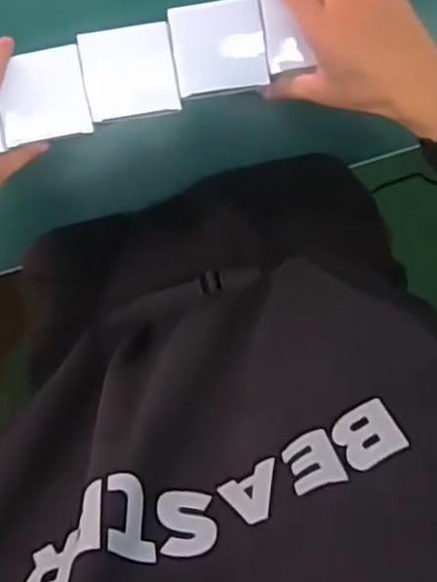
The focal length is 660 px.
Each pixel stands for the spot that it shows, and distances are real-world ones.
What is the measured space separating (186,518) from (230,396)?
6.6 cm

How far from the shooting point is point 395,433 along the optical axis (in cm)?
29.9

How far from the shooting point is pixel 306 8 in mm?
459

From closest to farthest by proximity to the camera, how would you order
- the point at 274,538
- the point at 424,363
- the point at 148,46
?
the point at 274,538
the point at 424,363
the point at 148,46

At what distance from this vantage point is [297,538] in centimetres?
27.5

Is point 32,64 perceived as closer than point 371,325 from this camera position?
No

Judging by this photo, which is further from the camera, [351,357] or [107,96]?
[107,96]

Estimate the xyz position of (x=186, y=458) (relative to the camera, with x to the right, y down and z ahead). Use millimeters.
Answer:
(-16, 73, 328)

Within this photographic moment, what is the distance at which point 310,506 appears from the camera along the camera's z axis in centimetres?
28.7

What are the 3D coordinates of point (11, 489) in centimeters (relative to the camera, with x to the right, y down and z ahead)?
(-9.8, 9.0, 33.2)

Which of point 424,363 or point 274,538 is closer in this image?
point 274,538

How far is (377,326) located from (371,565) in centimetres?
12.1

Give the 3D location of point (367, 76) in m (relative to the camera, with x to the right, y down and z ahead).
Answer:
(0.103, -0.149, 0.445)

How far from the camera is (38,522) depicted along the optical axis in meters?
0.33

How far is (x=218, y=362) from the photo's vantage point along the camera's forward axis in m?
0.38

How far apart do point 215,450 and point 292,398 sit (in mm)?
45

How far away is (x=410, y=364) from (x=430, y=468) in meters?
0.05

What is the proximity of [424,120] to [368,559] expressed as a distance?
0.28m

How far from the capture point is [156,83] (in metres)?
0.49

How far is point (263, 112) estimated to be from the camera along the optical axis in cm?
74.8

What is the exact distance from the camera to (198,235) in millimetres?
542

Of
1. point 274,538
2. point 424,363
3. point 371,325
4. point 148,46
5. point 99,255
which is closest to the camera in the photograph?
point 274,538

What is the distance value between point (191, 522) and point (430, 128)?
0.920 feet
